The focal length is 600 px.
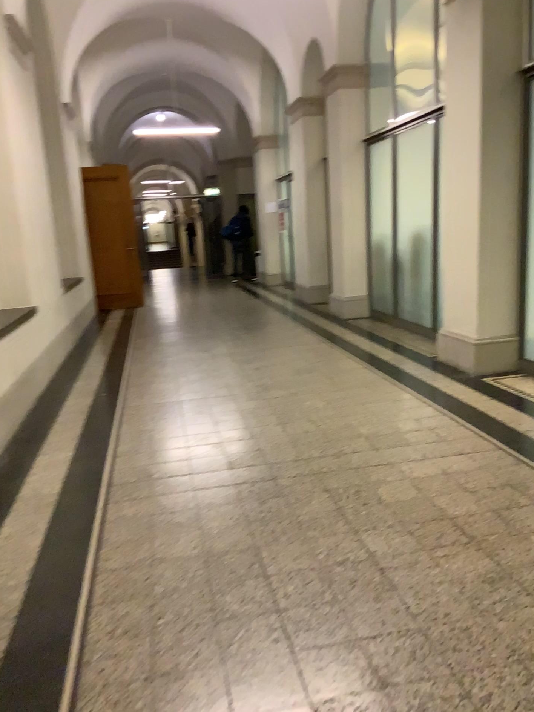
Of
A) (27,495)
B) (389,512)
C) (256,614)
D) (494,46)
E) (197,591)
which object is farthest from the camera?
(494,46)

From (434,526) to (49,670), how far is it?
148 cm

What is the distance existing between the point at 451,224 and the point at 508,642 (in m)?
3.74

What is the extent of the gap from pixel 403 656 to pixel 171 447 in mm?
1998

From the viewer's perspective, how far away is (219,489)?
287cm

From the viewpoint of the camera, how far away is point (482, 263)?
14.8ft

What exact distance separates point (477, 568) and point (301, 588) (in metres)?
0.62

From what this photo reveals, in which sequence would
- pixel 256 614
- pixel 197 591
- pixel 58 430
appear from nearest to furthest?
pixel 256 614 < pixel 197 591 < pixel 58 430

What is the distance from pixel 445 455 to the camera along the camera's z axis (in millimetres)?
3103

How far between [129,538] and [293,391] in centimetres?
219

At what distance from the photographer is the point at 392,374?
4.72 m

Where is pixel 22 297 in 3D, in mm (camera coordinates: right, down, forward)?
(-1965, -467, 4803)

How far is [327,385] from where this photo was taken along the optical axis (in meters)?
4.55

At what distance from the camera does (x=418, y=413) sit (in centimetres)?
378

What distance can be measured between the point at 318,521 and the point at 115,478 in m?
1.13

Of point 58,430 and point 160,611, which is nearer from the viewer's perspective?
point 160,611

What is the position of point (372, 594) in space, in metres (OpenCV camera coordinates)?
(0.35, 0.79, 2.00)

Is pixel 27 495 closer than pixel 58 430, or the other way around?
pixel 27 495

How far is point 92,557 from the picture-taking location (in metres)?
2.32

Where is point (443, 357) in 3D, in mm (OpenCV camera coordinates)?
(1464, 9, 4985)

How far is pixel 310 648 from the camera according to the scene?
69.4 inches

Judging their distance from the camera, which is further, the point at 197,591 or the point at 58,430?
the point at 58,430

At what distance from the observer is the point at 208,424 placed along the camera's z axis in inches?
150
